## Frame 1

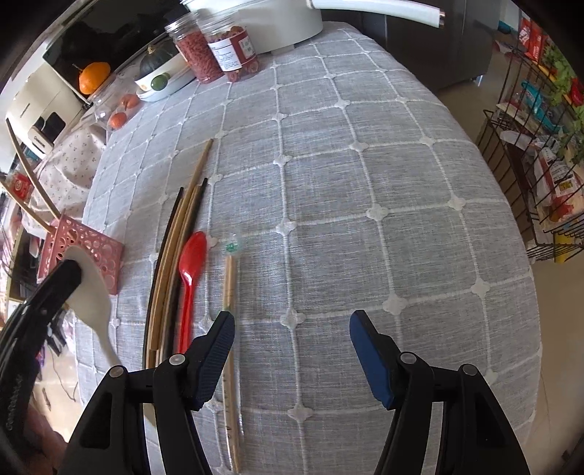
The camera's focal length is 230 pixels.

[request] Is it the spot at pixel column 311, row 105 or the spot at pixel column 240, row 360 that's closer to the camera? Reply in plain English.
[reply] the spot at pixel column 240, row 360
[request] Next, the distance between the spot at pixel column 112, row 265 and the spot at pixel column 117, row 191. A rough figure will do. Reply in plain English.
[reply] I'd say 14 centimetres.
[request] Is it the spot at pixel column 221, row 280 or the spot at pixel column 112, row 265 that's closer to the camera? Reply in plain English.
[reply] The spot at pixel column 221, row 280.
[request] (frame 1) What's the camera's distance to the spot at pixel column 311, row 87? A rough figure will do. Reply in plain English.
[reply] It's about 22 centimetres away.
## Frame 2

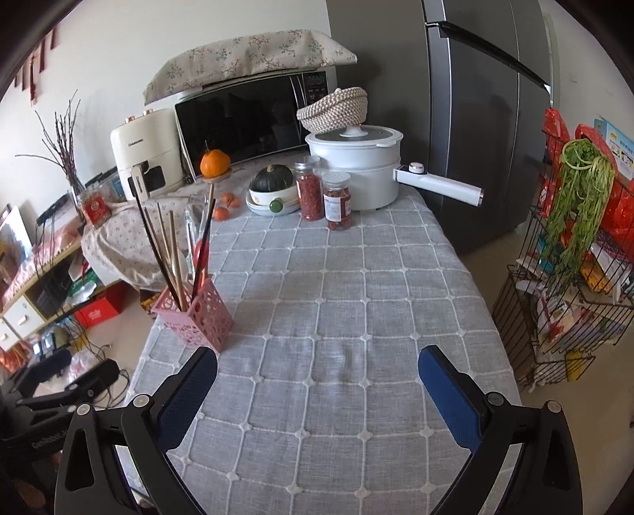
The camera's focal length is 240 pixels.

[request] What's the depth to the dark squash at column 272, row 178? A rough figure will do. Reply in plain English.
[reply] The depth is 55 centimetres.
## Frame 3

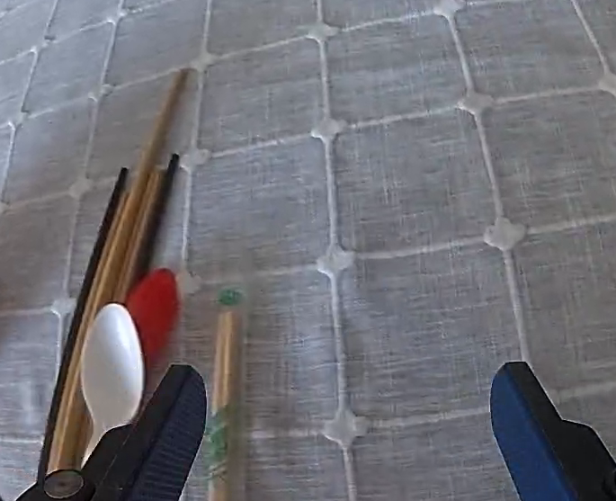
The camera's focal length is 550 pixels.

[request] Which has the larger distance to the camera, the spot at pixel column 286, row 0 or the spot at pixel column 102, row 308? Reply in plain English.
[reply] The spot at pixel column 286, row 0, it's more distant.
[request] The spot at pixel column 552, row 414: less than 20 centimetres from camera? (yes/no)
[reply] Yes.
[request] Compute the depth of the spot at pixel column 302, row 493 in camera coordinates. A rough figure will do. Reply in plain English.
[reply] The depth is 20 centimetres.
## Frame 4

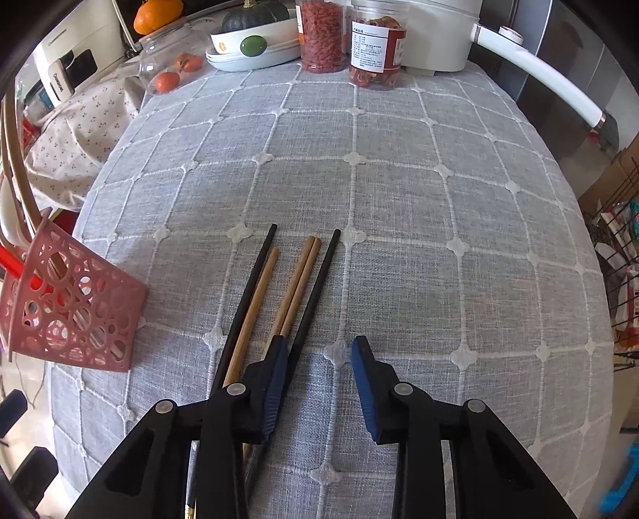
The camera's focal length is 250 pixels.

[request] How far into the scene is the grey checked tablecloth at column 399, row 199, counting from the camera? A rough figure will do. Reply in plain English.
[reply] 16 centimetres.
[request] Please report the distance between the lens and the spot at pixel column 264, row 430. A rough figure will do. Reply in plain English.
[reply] The depth is 6 centimetres.
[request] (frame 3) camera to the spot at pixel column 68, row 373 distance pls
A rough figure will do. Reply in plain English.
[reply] The depth is 24 centimetres.
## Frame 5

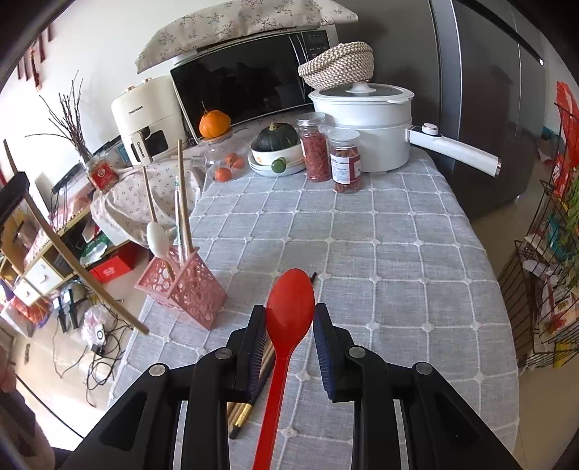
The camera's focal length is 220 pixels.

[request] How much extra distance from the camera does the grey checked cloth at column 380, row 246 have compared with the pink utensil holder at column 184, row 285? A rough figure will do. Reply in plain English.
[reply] 8 centimetres behind.
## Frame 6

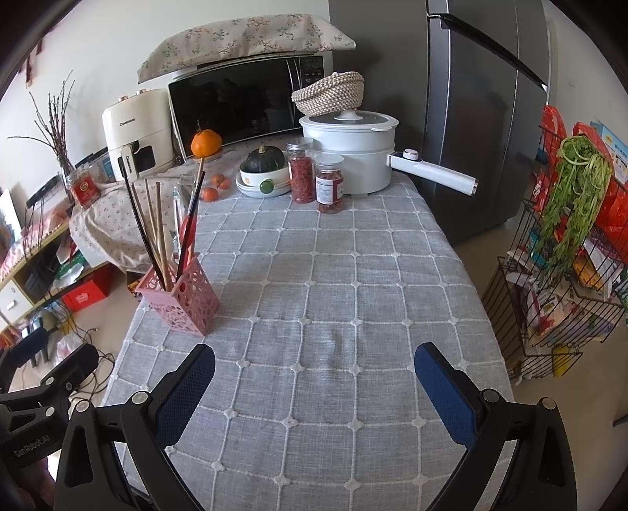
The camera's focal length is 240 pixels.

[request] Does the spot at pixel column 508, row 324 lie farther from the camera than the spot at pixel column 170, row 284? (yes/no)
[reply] Yes.
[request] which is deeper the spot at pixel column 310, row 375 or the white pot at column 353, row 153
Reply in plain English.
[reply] The white pot at column 353, row 153.
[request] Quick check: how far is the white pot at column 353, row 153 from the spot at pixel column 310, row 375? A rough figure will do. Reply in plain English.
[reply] Around 42 centimetres.
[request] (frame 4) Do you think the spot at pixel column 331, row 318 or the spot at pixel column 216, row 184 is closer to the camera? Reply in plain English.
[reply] The spot at pixel column 331, row 318 is nearer.
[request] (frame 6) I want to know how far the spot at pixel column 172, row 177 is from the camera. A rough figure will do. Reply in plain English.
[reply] Close to 59 centimetres.
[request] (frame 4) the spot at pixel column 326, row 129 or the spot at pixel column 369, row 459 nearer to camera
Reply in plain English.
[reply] The closer one is the spot at pixel column 369, row 459.
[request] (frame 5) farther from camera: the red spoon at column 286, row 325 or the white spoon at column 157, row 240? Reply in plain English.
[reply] That would be the white spoon.
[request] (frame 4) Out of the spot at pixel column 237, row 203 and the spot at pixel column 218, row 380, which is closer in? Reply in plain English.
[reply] The spot at pixel column 218, row 380, it seems.
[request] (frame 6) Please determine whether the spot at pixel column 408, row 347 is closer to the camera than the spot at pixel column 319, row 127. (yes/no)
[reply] Yes.
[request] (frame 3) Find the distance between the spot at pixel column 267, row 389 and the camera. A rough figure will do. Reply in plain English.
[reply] Roughly 22 centimetres.
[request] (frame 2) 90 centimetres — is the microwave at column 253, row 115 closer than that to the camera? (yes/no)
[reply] Yes.
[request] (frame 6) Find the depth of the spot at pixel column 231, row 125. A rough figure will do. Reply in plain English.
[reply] Its depth is about 56 centimetres.
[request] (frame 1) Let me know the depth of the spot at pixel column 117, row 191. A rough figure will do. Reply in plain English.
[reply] Its depth is about 26 centimetres.
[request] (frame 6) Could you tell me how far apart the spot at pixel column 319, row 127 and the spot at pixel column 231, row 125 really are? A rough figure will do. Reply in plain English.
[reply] I'd say 30 centimetres.
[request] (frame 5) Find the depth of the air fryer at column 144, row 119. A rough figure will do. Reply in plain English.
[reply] Its depth is about 47 centimetres.
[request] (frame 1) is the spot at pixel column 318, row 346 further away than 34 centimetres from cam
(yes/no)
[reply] No.
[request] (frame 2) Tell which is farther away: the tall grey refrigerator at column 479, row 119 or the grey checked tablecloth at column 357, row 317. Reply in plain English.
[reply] Farther: the tall grey refrigerator
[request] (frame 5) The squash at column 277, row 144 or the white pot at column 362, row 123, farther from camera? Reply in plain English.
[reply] The squash is the farther one.
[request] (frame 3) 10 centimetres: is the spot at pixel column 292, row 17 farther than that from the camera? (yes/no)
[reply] Yes.
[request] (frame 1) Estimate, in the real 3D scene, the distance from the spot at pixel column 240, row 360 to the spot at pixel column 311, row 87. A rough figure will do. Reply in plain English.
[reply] That's roughly 30 centimetres.
